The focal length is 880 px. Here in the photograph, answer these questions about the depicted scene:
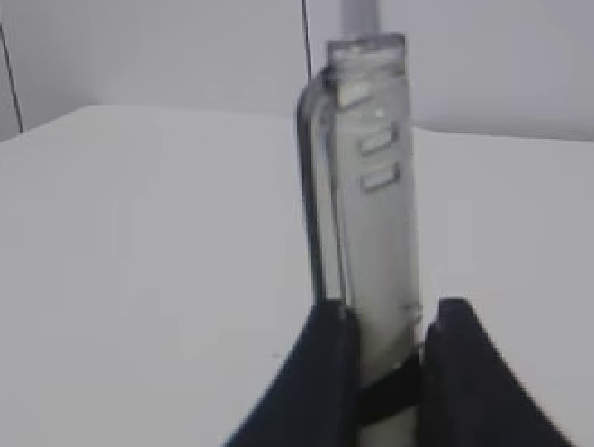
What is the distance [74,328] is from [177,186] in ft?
0.80

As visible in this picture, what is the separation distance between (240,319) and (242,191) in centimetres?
22.3

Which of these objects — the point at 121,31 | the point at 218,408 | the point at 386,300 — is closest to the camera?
the point at 386,300

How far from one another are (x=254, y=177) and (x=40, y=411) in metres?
0.35

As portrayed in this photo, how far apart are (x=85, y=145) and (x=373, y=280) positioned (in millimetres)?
879

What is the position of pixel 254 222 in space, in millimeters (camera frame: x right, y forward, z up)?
(-34, 722, 1)

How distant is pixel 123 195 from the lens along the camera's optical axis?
31.80 inches

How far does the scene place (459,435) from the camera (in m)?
0.09

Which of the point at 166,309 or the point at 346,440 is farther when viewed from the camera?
the point at 166,309

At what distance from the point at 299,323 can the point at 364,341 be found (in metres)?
0.46

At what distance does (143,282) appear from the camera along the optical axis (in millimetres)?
647

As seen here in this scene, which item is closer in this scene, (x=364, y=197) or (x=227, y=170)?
(x=364, y=197)

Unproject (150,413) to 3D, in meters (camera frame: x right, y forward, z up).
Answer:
(-0.078, 0.505, -0.102)

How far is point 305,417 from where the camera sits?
89mm

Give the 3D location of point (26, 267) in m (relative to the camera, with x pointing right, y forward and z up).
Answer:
(-0.200, 0.694, -0.031)

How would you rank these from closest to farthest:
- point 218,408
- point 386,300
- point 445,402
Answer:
1. point 445,402
2. point 386,300
3. point 218,408

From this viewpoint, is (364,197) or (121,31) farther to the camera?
(121,31)

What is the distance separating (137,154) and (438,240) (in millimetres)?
372

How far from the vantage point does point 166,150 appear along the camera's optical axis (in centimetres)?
91.3

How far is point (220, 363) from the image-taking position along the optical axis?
54.1 centimetres

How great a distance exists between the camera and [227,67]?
1.00 meters

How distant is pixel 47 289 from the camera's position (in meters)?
0.66

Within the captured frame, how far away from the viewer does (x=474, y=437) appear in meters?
0.08
